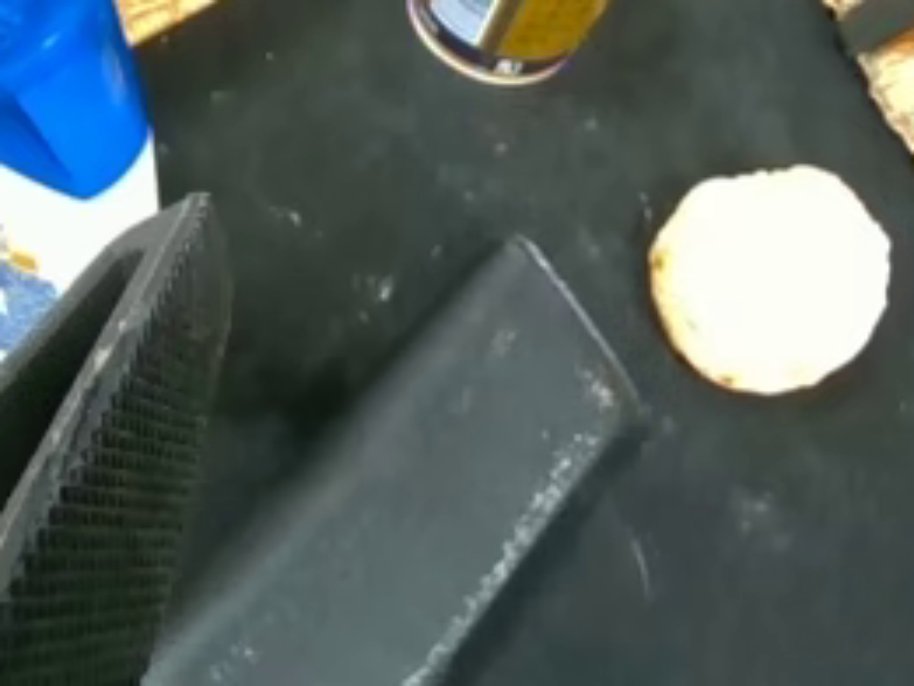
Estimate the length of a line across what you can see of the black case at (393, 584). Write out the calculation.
Physical size ~ 6.0 cm
Edges: (281, 505), (470, 639)
Size in the image = sqrt((470 - 281)**2 + (639 - 505)**2) = 232 px
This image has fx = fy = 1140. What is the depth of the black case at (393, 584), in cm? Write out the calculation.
Depth = focal length * physical size / size in the image = 1140 * 6.0 / 232 = 29.5 cm
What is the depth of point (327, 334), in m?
0.343
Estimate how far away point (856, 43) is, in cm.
44.0
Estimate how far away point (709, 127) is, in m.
0.425
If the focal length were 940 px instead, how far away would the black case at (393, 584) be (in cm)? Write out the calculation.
Depth = focal length * physical size / size in the image = 940 * 6.0 / 232 = 24.3 cm
